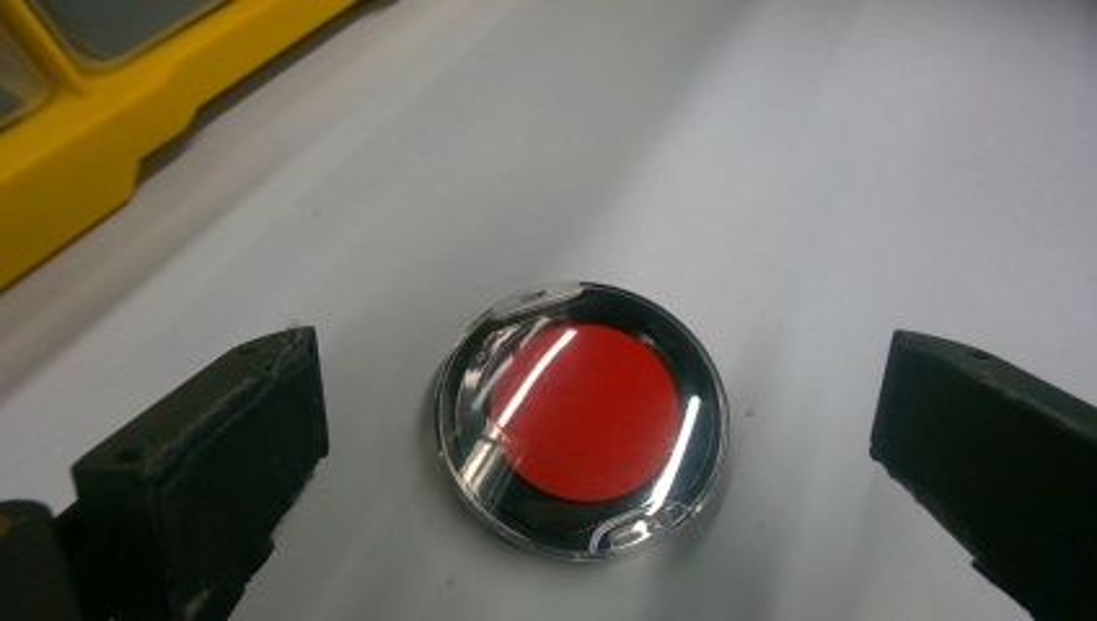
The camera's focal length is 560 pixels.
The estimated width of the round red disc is 4cm.
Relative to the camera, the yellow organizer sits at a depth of 15cm.
